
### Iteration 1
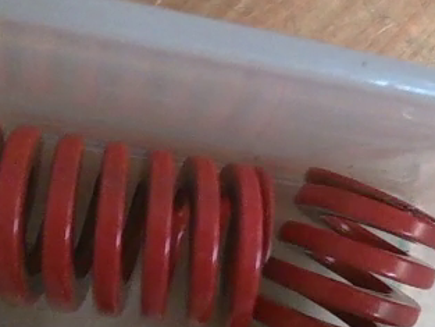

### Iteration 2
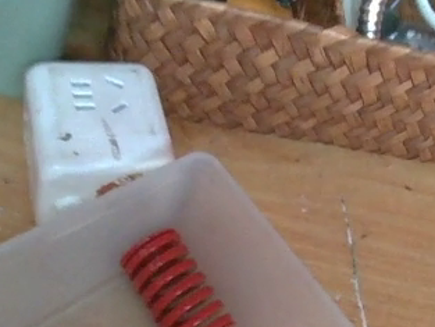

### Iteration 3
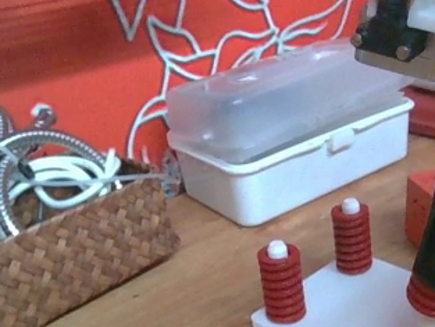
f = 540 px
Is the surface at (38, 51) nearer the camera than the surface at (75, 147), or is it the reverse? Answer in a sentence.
Between the surface at (38, 51) and the surface at (75, 147), the one more in the foreground is the surface at (75, 147).
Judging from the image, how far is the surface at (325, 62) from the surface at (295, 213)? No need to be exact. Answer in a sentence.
Measured in 3D, the distance from the surface at (325, 62) to the surface at (295, 213) is 165mm.
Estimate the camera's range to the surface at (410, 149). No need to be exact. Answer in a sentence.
The camera is separated from the surface at (410, 149) by 683mm.
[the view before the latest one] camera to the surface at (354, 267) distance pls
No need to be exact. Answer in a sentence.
The camera is separated from the surface at (354, 267) by 297mm.
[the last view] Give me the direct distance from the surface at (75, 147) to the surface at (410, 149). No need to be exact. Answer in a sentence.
Measured in 3D, the distance from the surface at (75, 147) to the surface at (410, 149) is 415mm.
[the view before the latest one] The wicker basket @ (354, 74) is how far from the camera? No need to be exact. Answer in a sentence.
From where the picture was taken, the wicker basket @ (354, 74) is about 281mm away.
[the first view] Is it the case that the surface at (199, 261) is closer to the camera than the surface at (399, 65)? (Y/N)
Y
